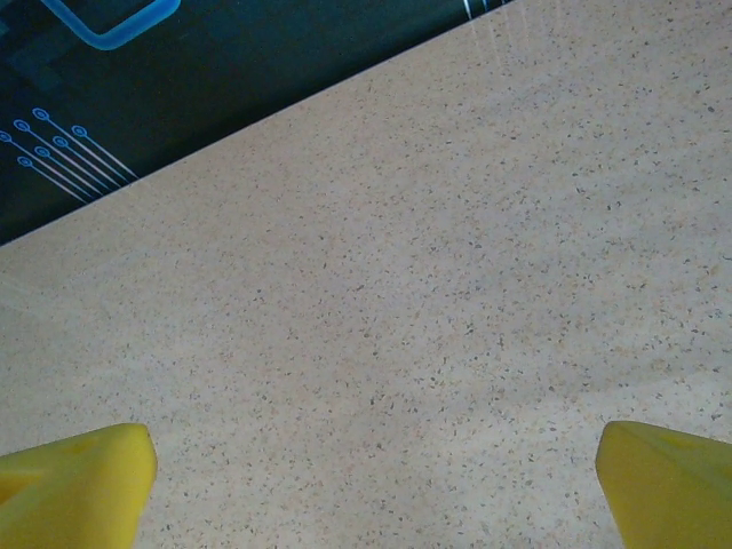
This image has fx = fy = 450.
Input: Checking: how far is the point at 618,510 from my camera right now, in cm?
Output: 8.8 cm
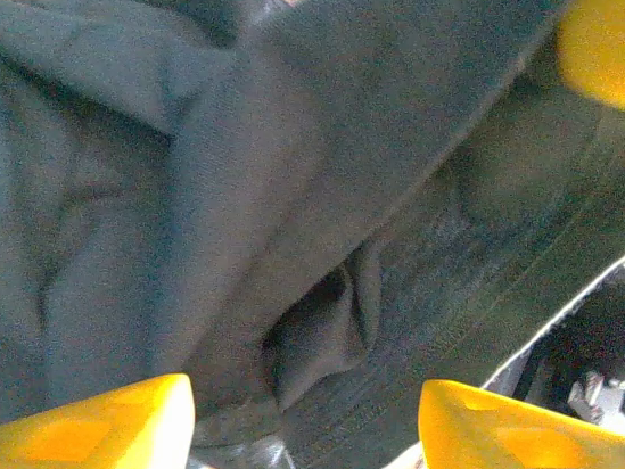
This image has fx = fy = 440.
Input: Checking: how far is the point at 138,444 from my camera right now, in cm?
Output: 6.5 cm
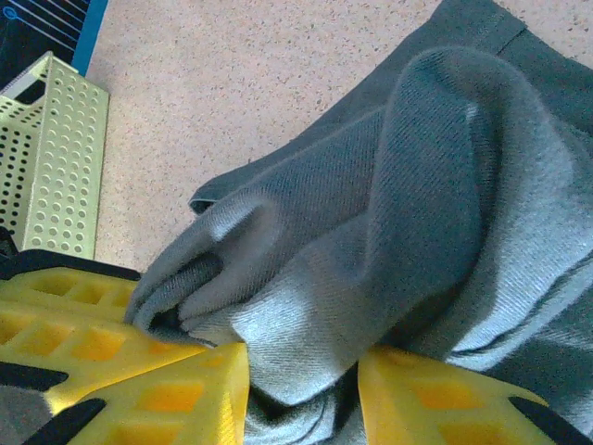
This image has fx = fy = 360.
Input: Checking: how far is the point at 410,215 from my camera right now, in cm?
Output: 7.9 cm
